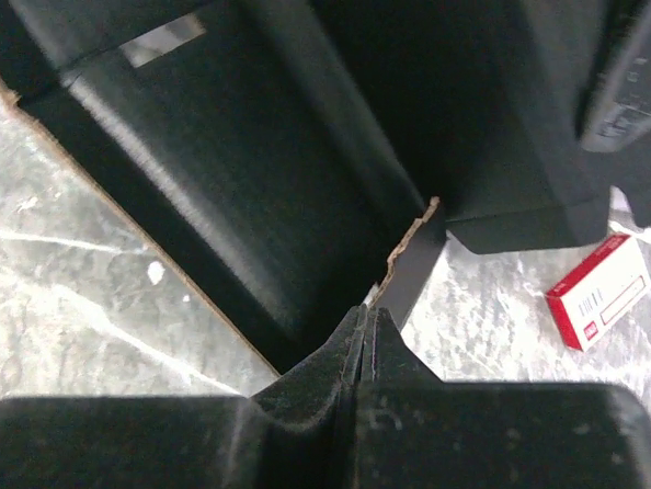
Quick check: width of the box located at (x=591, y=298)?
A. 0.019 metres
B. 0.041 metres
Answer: B
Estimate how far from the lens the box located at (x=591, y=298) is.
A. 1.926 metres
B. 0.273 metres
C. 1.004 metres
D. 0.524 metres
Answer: B
